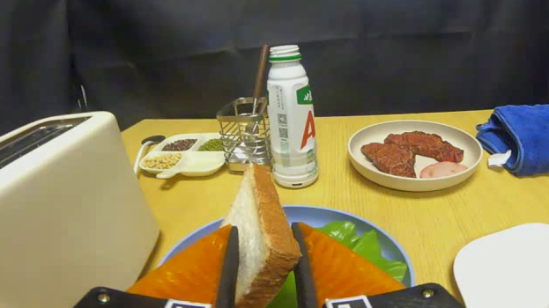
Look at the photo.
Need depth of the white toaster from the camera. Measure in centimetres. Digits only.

13.6

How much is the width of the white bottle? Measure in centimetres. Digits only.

6.0

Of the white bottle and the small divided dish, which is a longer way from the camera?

small divided dish

